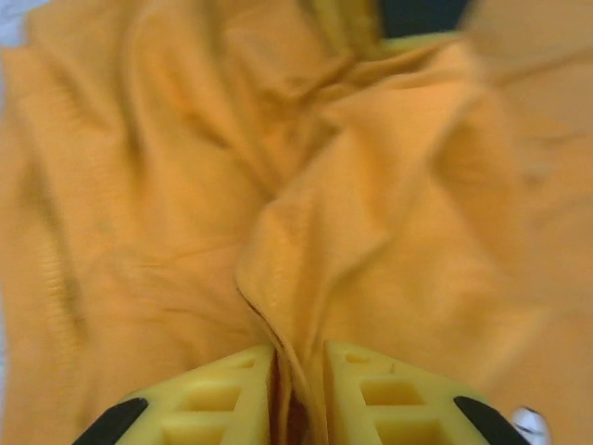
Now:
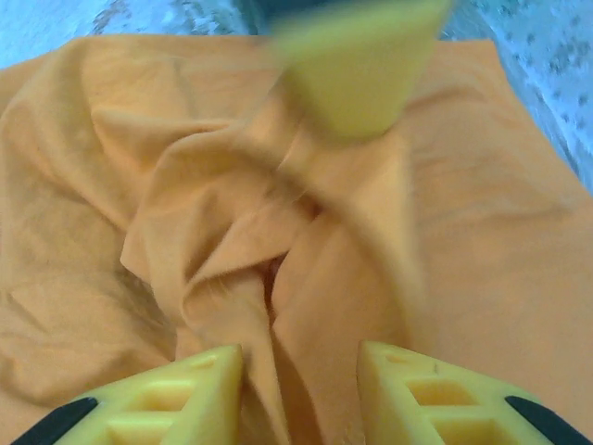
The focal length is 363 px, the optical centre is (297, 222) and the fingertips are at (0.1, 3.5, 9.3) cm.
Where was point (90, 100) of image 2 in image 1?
[223, 14]
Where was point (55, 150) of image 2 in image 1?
[198, 80]
